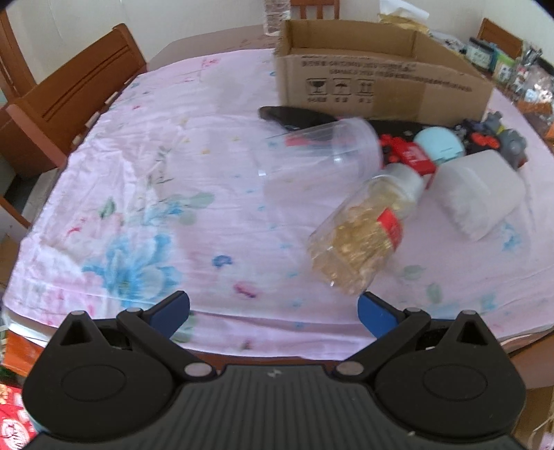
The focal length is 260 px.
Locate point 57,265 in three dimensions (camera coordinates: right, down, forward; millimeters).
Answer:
(-212, 32, 185)

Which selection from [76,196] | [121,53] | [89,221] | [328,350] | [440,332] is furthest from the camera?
[121,53]

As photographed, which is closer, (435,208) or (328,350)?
(328,350)

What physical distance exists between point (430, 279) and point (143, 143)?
1.040 feet

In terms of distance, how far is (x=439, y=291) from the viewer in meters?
0.150

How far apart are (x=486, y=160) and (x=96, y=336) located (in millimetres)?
277

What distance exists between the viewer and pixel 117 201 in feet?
0.725

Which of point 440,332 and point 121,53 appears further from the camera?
point 121,53

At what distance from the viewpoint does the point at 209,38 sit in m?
0.524

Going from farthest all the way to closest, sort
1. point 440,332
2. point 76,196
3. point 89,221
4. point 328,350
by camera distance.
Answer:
point 76,196
point 89,221
point 328,350
point 440,332

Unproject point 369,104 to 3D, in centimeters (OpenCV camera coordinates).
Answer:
(9.9, -13.4, 23.1)

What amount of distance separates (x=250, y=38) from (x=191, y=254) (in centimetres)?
55.3

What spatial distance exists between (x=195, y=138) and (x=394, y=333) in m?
0.257

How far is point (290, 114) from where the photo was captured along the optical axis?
231 millimetres

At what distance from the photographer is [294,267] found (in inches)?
6.77

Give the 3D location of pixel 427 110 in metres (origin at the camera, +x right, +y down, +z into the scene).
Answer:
(0.169, -0.135, 0.224)

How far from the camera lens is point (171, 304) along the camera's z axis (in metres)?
0.114

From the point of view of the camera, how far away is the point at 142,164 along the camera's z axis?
0.241 metres

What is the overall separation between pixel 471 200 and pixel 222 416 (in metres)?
0.201

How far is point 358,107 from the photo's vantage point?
23.7 cm

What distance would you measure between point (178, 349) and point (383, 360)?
0.196ft

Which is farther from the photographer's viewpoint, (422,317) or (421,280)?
(421,280)

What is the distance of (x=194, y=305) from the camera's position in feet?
0.526
